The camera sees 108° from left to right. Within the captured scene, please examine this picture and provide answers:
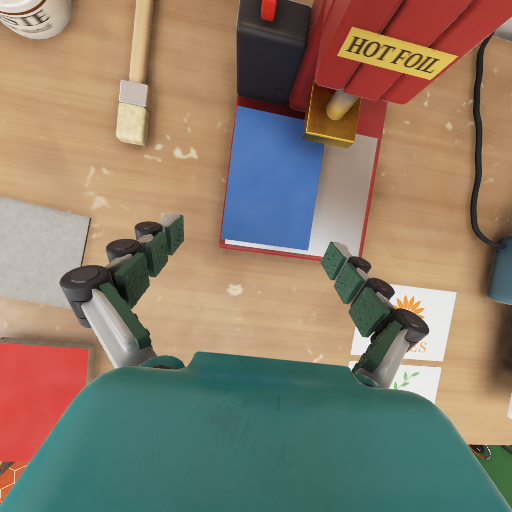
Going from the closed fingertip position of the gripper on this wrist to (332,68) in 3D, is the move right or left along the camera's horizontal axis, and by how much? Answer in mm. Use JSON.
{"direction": "right", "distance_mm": 45}

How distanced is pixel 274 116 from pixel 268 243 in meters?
0.14

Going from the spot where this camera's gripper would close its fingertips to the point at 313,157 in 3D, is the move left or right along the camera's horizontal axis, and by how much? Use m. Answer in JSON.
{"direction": "right", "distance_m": 0.066}

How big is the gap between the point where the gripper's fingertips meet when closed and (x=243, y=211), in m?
0.07

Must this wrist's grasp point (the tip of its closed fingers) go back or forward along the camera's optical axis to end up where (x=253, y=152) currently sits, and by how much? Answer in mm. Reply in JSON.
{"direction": "forward", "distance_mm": 59}

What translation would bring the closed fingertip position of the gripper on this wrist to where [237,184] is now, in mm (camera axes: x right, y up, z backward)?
(-22, 69, -59)

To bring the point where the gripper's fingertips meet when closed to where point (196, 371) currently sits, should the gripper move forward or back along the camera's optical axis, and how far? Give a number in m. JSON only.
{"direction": "back", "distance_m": 0.108}

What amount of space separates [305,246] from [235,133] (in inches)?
5.95

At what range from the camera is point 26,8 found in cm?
18.2

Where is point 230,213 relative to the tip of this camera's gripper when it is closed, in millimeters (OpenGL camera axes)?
(-30, 36, -61)

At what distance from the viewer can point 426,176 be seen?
263 mm

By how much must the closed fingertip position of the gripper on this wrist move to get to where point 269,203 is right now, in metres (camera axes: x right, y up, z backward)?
(0.015, 0.049, -0.064)

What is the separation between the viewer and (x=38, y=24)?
0.19 metres

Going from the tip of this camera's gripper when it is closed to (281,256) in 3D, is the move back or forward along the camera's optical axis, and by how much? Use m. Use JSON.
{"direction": "forward", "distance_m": 0.087}

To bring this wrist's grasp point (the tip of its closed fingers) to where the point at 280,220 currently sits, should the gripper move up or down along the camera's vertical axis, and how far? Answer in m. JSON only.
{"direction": "up", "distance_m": 0.029}

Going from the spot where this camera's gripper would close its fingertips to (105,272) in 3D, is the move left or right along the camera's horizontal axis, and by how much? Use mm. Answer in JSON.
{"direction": "left", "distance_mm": 62}

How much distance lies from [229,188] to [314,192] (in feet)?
0.33

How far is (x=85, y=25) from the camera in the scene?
209 mm

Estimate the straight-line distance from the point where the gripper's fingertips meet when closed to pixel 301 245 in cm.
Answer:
9.0

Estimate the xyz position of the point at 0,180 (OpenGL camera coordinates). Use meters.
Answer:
(-0.295, 0.087, -0.211)
